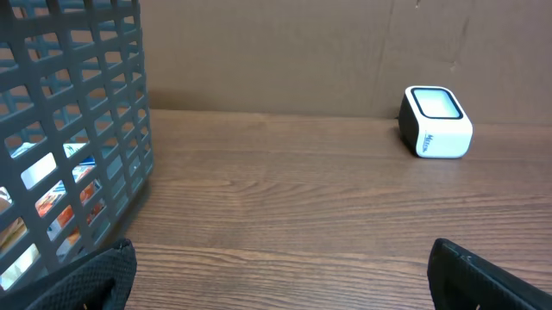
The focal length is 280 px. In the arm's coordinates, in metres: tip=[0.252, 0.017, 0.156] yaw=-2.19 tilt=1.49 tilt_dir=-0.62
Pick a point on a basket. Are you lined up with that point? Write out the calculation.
Basket: pixel (73, 99)
Spot straight below the gripper: below the image
Error right in the image ≈ -0.139 m
Error up in the image ≈ 0.116 m
Image right, in the arm's axes = (cos(yaw), sin(yaw)) = (cos(-2.19), sin(-2.19)) = (-0.580, -0.814)
Image up, in the arm's axes = (-sin(yaw), cos(yaw)) = (0.814, -0.580)
Move = error right · image right + error up · image up = -0.139 · (-0.580, -0.814) + 0.116 · (0.814, -0.580) = (0.175, 0.046) m
Goal = tip + move = (0.252, 0.017) + (0.175, 0.046) = (0.427, 0.063) m
Length of the move = √(0.175² + 0.046²) = 0.181 m
Lined up (within 0.02 m)? 0.181 ≥ 0.02, so no
